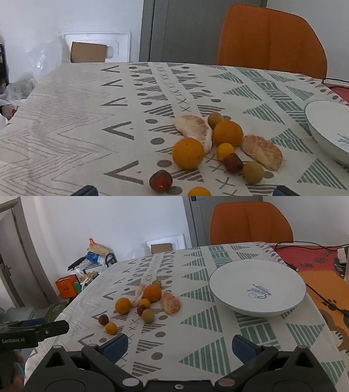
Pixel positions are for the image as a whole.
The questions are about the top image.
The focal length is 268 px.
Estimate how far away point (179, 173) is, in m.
0.319
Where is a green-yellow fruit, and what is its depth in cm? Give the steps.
Location: (252, 172)
Opposite edges: (252, 161), (252, 185)
Size in pixels = 185 - 161 = 24 px
True size ≈ 2.8 cm
Depth = focal length · true size / size in pixels = 268 · 2.8 / 24 = 31.3 cm
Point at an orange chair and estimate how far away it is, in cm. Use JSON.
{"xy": [270, 39], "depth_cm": 96.8}
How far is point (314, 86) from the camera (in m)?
0.660
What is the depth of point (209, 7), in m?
1.743
